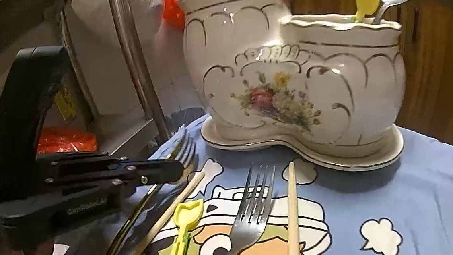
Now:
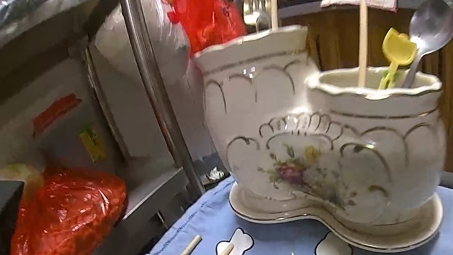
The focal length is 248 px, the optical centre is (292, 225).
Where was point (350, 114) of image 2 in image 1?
[317, 42]
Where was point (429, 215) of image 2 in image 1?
[390, 142]
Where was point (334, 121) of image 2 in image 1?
[303, 49]
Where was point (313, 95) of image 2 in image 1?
[285, 31]
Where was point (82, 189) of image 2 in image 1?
[54, 144]
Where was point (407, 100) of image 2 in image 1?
[369, 32]
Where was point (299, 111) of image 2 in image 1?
[272, 44]
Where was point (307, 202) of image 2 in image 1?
[275, 129]
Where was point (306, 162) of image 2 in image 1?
[276, 87]
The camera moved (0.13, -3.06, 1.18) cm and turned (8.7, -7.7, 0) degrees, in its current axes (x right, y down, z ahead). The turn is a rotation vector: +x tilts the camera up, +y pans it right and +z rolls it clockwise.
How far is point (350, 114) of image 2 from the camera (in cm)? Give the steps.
Same point in image 1: (317, 42)
Lens distortion: too large to triangulate
Estimated depth ≈ 11.1 cm
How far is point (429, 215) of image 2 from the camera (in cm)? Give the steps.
Same point in image 1: (390, 142)
Lens distortion: too large to triangulate
Estimated depth ≈ 16.2 cm
